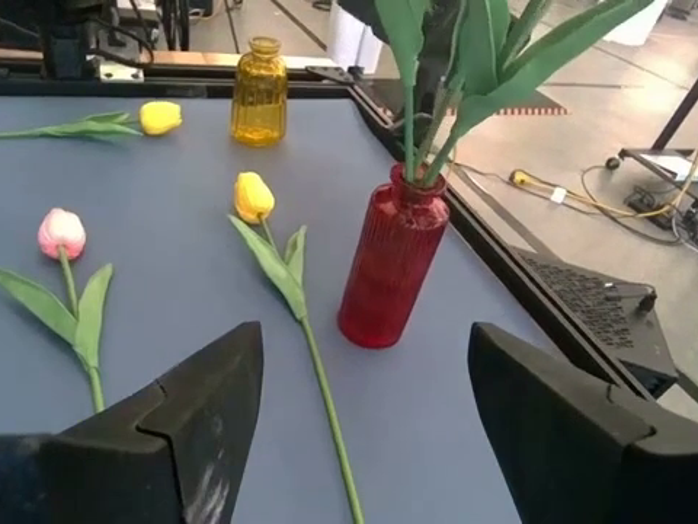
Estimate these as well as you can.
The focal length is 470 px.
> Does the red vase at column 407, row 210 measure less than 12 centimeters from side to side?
Yes
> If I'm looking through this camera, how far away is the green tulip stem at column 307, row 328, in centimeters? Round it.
Estimated at 35 centimeters.
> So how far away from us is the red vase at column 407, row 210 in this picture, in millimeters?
The red vase at column 407, row 210 sits about 289 millimeters away.
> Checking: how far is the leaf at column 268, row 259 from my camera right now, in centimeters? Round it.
Approximately 38 centimeters.
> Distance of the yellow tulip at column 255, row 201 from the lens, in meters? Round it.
I'd say 0.42 meters.
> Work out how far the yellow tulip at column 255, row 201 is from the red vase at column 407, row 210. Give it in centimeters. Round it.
18 centimeters
